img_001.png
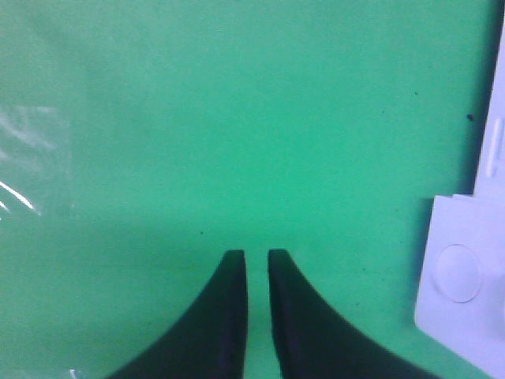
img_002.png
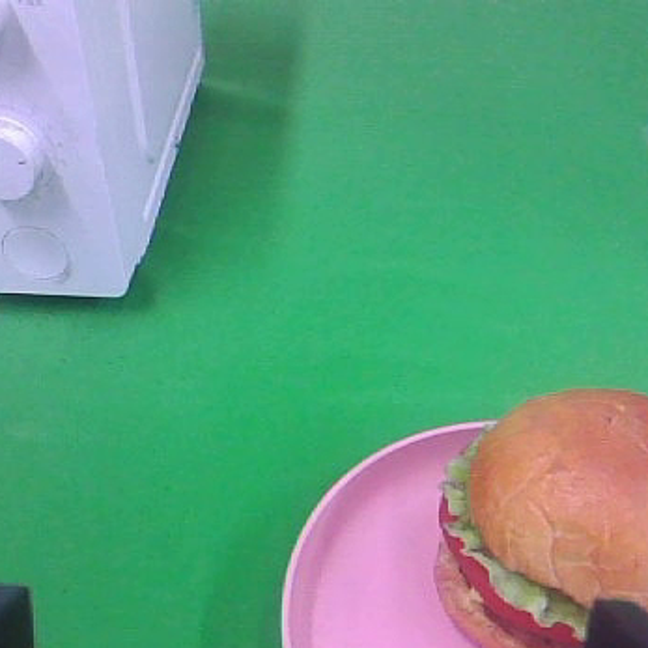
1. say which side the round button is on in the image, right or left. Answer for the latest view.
Left.
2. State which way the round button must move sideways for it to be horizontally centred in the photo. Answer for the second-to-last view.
Left.
